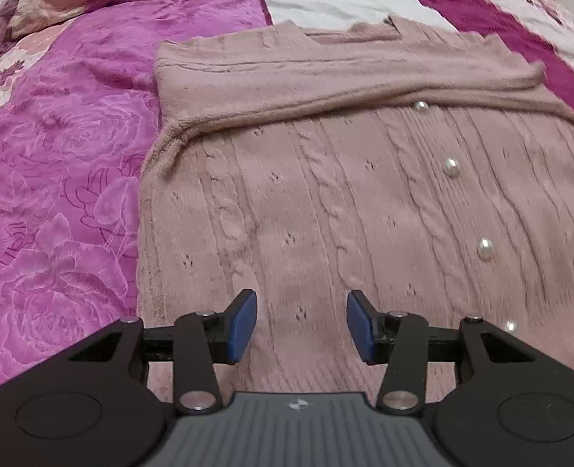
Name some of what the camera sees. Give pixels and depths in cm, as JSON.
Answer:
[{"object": "magenta floral quilt", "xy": [48, 205], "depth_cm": 22.7}, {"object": "pink cardigan", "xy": [346, 187], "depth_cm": 23.3}]

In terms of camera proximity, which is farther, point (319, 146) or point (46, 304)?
point (319, 146)

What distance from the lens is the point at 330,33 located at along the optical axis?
380 millimetres

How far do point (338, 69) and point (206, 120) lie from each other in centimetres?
13.8

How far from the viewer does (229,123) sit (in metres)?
0.26

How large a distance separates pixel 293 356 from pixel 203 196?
0.12m

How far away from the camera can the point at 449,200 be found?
0.743 feet

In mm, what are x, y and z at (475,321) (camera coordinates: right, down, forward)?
(57, 27, 91)

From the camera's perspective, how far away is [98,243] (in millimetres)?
209

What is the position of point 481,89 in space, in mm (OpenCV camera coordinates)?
(194, -143, 281)

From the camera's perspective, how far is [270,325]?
0.19 m

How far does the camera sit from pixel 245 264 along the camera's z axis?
0.21 meters

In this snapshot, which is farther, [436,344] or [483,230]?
[483,230]

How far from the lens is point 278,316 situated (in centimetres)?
19.1

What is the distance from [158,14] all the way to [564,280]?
661 millimetres

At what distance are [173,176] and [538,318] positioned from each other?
11.15 inches

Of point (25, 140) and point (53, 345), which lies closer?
point (53, 345)

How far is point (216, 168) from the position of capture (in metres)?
0.24
